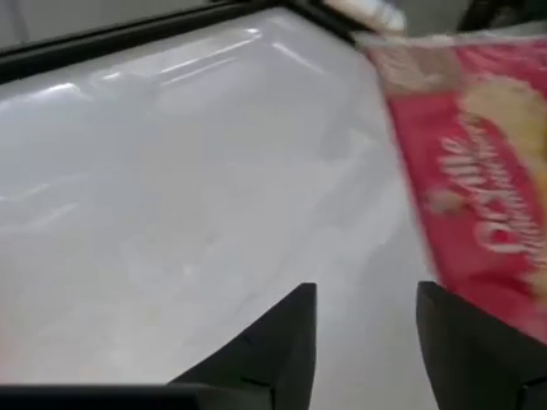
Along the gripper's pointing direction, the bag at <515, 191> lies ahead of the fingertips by 3 inches.
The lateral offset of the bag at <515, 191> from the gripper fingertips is 3 inches right.
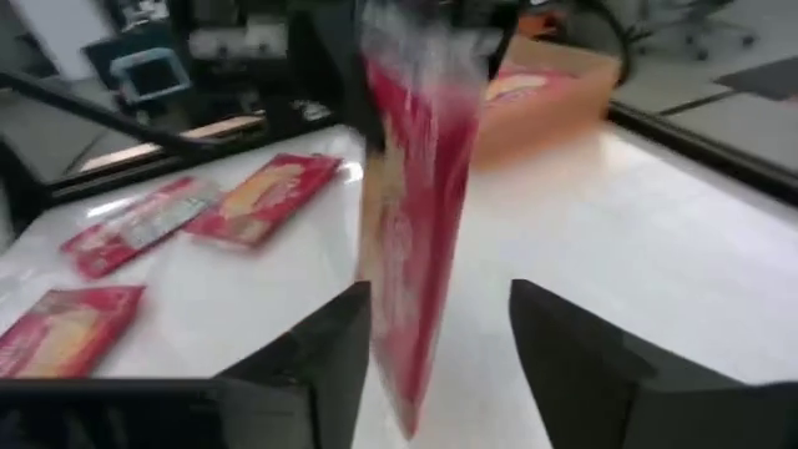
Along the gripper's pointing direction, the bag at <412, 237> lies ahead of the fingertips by 2 inches.
